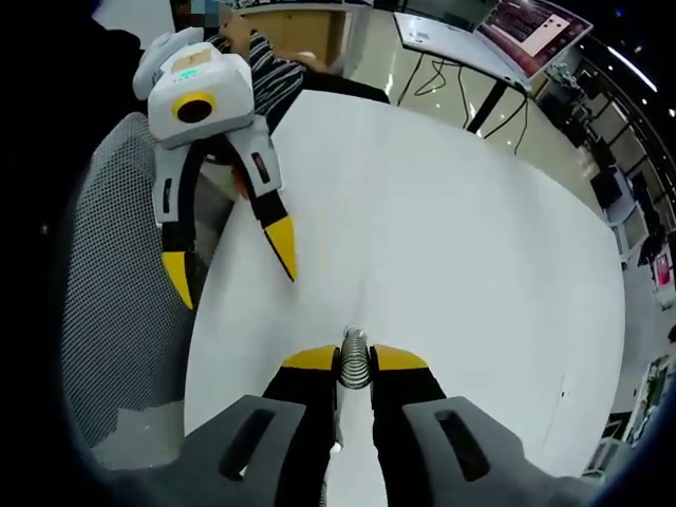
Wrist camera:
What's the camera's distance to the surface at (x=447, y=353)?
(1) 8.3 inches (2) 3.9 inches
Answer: 1
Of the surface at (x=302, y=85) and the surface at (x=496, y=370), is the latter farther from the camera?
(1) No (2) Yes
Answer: 1
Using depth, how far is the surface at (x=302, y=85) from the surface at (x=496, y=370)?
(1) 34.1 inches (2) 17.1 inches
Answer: 1
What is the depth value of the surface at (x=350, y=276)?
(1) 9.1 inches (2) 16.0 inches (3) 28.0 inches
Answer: 1
